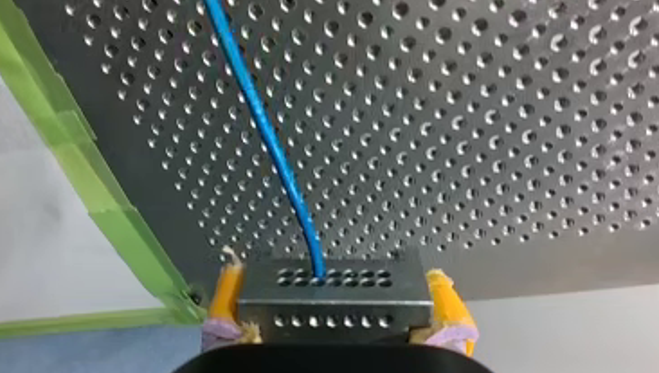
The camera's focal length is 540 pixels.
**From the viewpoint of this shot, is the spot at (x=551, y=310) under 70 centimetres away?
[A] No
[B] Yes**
B

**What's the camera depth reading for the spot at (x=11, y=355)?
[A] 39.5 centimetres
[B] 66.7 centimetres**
B

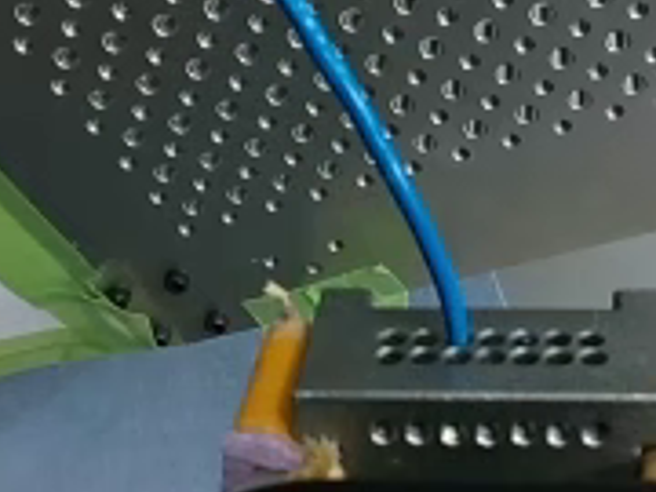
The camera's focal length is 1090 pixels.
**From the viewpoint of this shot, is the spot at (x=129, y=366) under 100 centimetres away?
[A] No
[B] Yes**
B

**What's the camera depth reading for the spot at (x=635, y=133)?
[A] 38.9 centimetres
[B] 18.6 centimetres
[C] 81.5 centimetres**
A

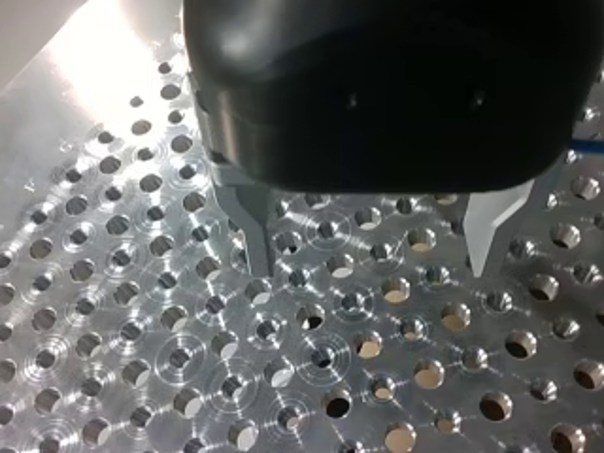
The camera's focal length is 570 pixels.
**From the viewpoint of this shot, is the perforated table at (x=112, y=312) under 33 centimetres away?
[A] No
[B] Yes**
B

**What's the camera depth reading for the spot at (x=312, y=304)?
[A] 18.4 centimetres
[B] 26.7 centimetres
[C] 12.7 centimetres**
A

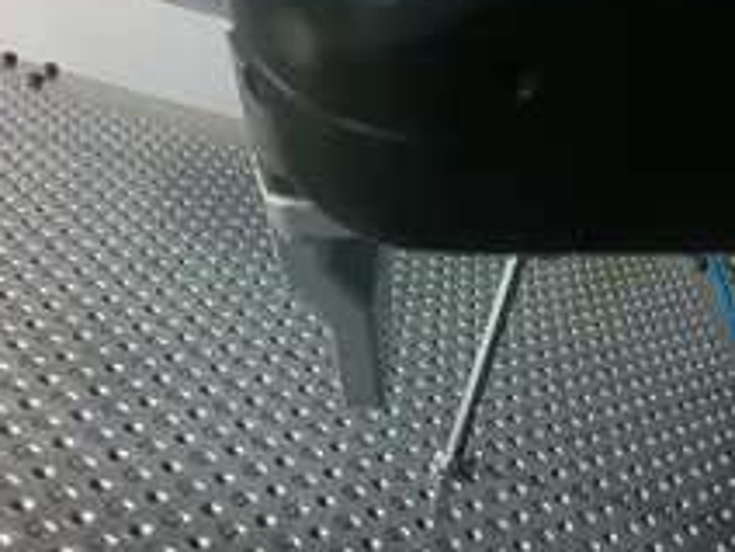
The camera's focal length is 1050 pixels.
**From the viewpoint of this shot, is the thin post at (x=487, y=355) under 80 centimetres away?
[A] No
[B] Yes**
B

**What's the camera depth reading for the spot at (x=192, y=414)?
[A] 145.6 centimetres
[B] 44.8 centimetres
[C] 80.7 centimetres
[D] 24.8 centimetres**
B

